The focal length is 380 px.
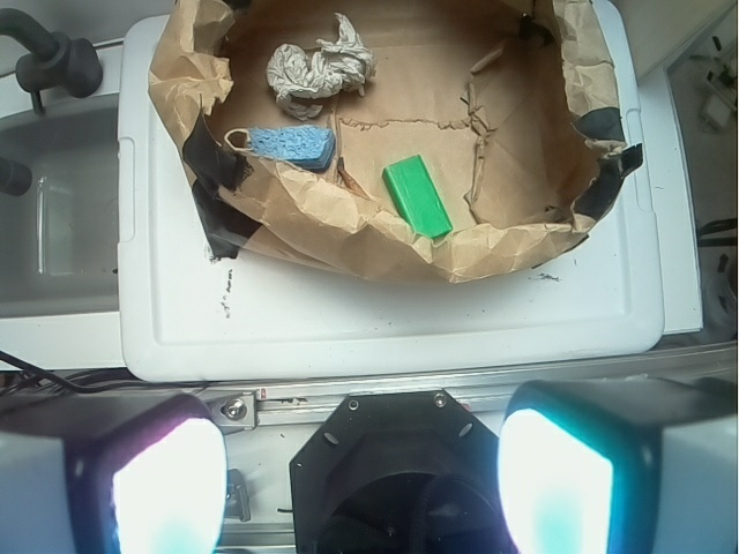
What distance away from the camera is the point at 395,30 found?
297 millimetres

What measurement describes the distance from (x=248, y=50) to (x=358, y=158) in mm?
127

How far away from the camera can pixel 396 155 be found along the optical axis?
0.294 metres

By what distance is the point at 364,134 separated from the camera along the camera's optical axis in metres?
0.296

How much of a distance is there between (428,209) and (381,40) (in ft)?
0.484

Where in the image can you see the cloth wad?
[320,68]

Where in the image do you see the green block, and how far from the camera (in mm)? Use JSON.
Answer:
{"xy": [416, 196], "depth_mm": 278}

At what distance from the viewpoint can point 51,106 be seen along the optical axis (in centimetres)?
34.2

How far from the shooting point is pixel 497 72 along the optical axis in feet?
0.966

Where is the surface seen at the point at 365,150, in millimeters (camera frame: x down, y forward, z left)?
(-102, 295, -11)

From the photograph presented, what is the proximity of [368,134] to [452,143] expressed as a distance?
0.214 ft

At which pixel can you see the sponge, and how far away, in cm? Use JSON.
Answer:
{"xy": [295, 146], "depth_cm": 26.8}

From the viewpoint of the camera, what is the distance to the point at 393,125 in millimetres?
296

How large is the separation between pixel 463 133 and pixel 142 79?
281mm

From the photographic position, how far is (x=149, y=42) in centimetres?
32.2

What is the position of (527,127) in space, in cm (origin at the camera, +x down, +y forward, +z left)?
(-12.0, 28.8, -13.6)

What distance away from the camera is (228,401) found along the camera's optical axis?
0.310 m

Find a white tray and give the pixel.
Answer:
[381,313]
